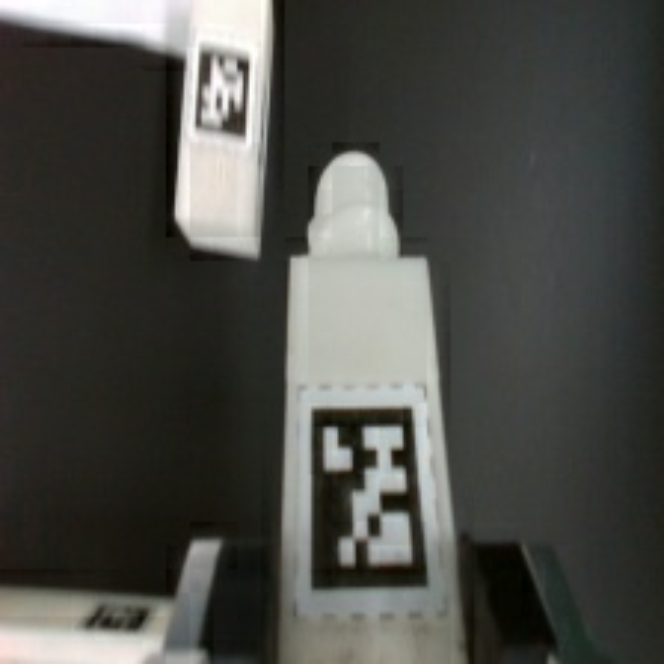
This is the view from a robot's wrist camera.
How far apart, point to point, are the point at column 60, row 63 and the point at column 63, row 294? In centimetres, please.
5.7 centimetres
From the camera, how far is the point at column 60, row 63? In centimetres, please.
20.5 centimetres
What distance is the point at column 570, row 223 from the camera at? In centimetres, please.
22.5 centimetres
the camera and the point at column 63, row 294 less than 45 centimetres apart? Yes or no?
yes
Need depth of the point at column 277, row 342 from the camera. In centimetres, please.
21.0 centimetres
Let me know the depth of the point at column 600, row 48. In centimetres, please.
23.0 centimetres
